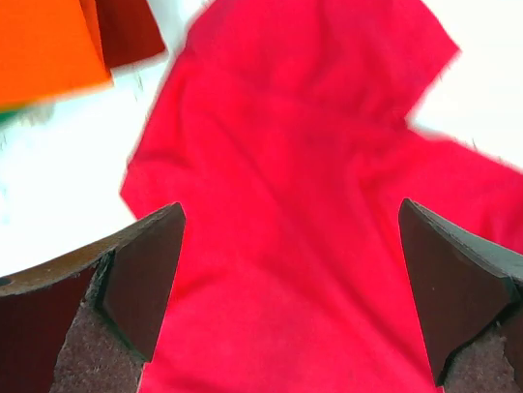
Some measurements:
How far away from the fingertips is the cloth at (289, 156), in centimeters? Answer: roughly 19.0 cm
